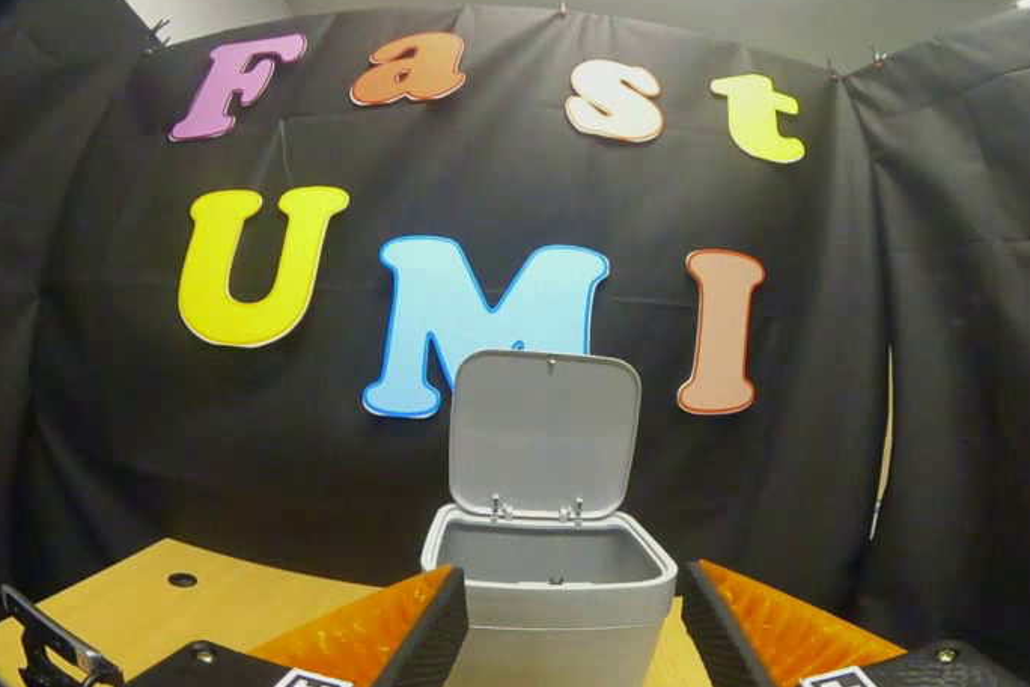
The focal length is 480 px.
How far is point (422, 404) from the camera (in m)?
0.65
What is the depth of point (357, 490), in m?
0.66
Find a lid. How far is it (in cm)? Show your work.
Location: (541, 403)
Edge pixels: (451, 428), (633, 443)
Size in the image = √((633 − 451)² + (443 − 428)²) = 183 px
True size ≈ 18.7 cm
Depth = focal length × true size ÷ size in the image = 480 × 18.7 ÷ 183 = 49.0 cm
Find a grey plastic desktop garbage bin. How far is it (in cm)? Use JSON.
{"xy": [566, 568], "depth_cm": 49.2}
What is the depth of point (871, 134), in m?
0.76
